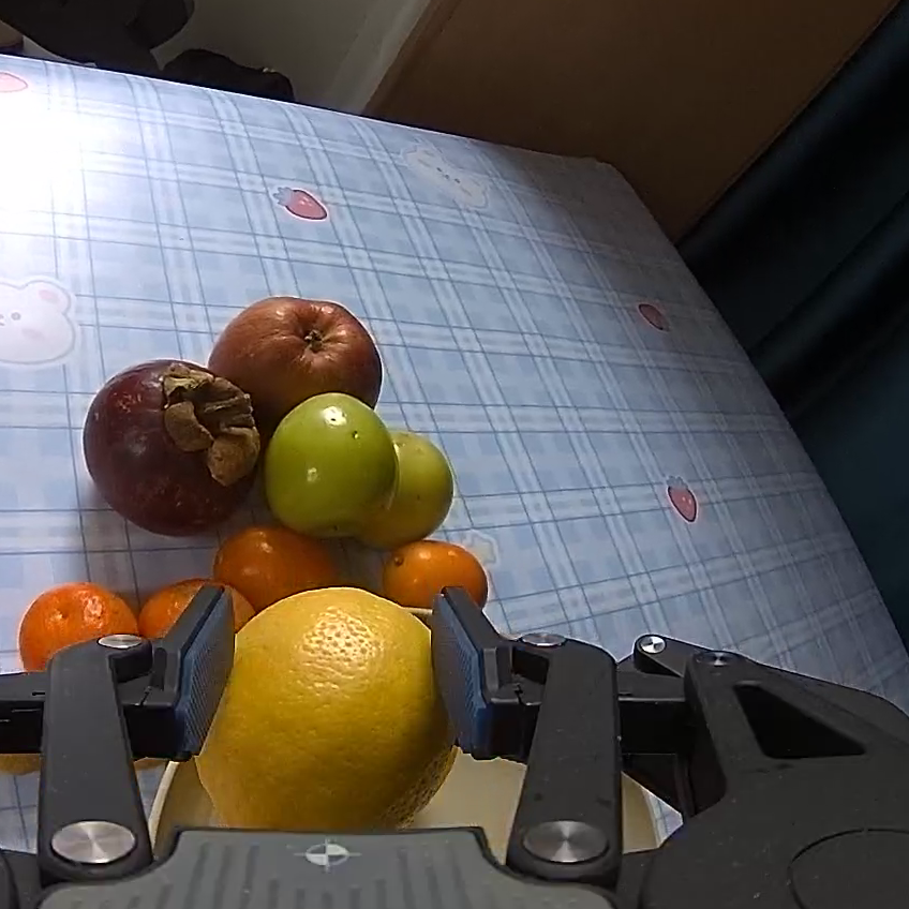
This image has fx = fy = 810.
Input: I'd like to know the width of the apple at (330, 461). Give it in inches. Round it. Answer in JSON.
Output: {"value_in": 2}
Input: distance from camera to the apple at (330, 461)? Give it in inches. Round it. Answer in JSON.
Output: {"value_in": 10}
